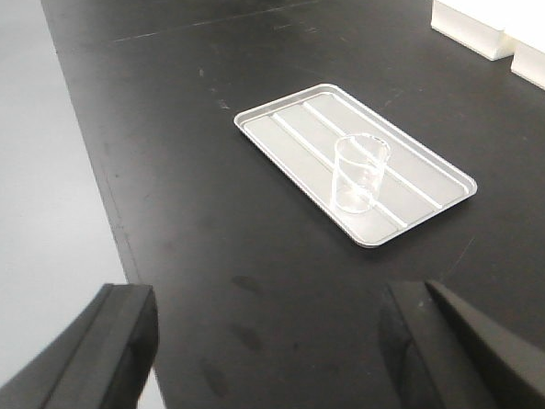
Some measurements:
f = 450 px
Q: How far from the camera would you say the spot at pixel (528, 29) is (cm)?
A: about 56.2 centimeters
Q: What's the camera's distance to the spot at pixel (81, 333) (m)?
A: about 0.099 meters
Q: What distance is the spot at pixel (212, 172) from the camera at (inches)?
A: about 18.5 inches
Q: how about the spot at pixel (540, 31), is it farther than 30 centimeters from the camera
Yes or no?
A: yes
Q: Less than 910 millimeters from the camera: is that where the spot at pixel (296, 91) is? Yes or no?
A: yes
